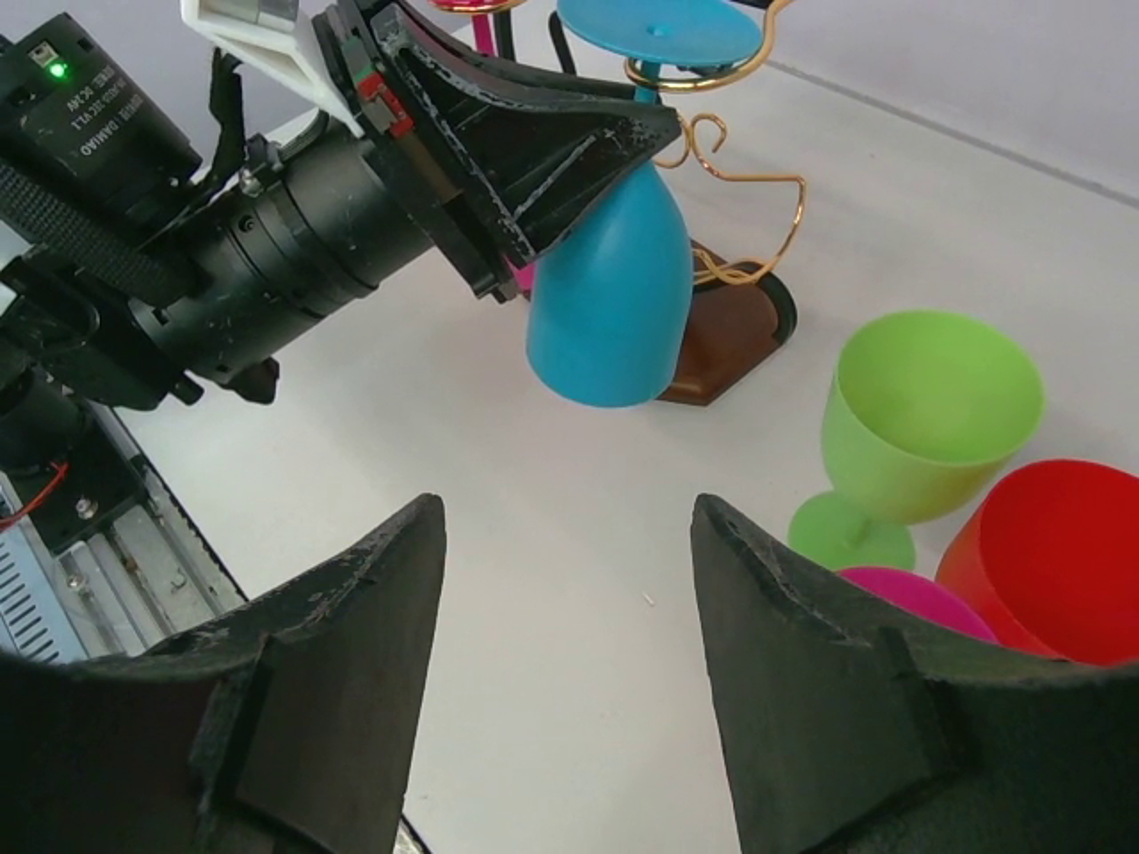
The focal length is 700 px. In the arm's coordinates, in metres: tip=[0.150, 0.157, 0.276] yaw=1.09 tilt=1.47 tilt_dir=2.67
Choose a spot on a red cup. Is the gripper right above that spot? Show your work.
Red cup: at (1042, 561)
Spot straight below the gripper: (623, 731)
Offset right in the image: about 0.178 m
Offset up in the image: about 0.037 m
Image right, in the arm's axes = (cos(yaw), sin(yaw)) = (cos(1.09), sin(1.09)) = (0.462, 0.887)
Image up, in the arm's axes = (-sin(yaw), cos(yaw)) = (-0.887, 0.462)
Move = offset right * image right + offset up * image up = 0.178 * (0.462, 0.887) + 0.037 * (-0.887, 0.462) = (0.049, 0.175) m
Target = tip + move = (0.150, 0.157) + (0.049, 0.175) = (0.199, 0.332) m
Distance to move = sqrt(0.049^2 + 0.175^2) = 0.182 m
Lined up (within 0.02 m)? 0.182 >= 0.02, so no
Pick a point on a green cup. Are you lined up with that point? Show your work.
Green cup: at (935, 401)
Spot straight below the gripper: (623, 731)
Offset right in the image: about 0.164 m
Offset up in the image: about 0.125 m
Image right, in the arm's axes = (cos(yaw), sin(yaw)) = (cos(1.09), sin(1.09)) = (0.462, 0.887)
Image up, in the arm's axes = (-sin(yaw), cos(yaw)) = (-0.887, 0.462)
Move = offset right * image right + offset up * image up = 0.164 * (0.462, 0.887) + 0.125 * (-0.887, 0.462) = (-0.035, 0.203) m
Target = tip + move = (0.150, 0.157) + (-0.035, 0.203) = (0.115, 0.360) m
Distance to move = sqrt((-0.035)^2 + 0.203^2) = 0.206 m
Lined up (within 0.02 m)? 0.206 >= 0.02, so no
